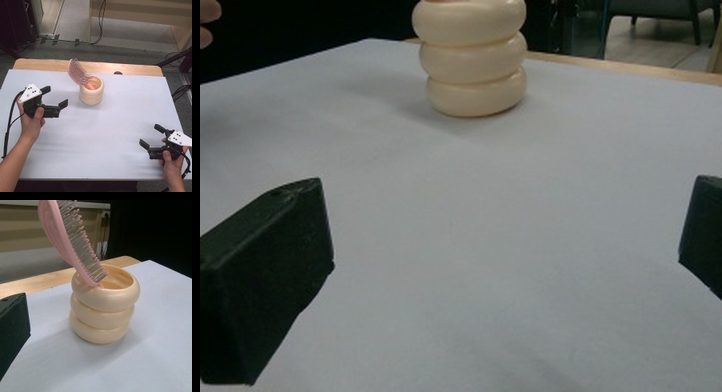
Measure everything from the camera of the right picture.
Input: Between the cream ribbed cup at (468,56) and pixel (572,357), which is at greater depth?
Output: cream ribbed cup at (468,56)
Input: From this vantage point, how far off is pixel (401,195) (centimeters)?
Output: 24.9
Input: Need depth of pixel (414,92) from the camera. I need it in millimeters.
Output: 419
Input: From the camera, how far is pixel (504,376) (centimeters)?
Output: 13.7
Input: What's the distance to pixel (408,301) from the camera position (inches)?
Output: 6.8
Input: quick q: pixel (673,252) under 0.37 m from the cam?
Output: Yep.
